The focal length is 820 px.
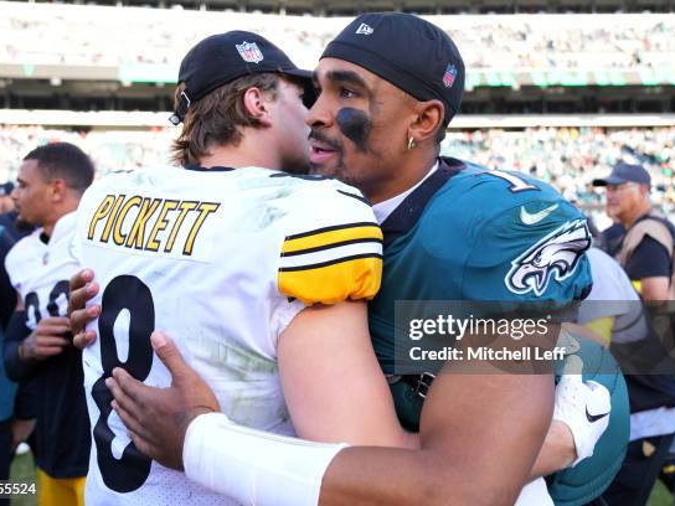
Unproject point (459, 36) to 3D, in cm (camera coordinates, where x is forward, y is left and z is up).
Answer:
(3573, -534, 947)

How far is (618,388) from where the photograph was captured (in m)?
1.87

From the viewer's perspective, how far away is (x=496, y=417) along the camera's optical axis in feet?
4.50

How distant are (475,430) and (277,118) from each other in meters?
0.89

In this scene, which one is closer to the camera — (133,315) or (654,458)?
(133,315)

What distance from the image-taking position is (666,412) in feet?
12.6

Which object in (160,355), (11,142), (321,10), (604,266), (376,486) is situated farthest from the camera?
(321,10)

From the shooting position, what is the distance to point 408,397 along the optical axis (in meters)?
1.56

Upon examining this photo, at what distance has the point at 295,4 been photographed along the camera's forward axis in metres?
40.0

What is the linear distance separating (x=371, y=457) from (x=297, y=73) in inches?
38.9

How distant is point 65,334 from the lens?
11.0 ft

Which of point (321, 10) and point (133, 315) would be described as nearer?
point (133, 315)

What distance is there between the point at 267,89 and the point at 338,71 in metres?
0.21

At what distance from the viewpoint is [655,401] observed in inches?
151

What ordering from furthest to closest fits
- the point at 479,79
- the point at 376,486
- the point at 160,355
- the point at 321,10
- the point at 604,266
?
the point at 321,10, the point at 479,79, the point at 604,266, the point at 160,355, the point at 376,486

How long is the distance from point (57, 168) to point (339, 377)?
9.76 feet

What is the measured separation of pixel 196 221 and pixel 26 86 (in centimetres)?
3480

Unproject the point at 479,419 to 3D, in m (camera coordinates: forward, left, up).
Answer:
(1.37, -0.24, -0.28)

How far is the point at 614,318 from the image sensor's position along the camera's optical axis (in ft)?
11.2

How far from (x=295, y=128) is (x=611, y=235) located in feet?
22.5

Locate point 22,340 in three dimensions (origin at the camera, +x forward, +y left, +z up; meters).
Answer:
(3.60, 1.39, -0.39)

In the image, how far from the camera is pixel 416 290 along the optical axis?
5.01ft
